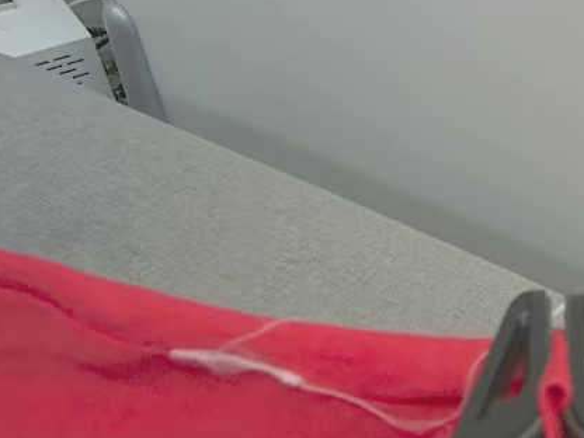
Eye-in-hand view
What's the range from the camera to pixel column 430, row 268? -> about 37.6 cm
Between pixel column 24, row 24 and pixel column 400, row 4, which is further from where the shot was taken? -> pixel column 24, row 24
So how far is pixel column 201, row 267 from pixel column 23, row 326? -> about 8.4 cm
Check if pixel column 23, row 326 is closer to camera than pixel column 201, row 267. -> yep
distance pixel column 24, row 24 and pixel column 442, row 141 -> about 58.9 cm
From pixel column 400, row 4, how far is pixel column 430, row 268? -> about 20.3 cm
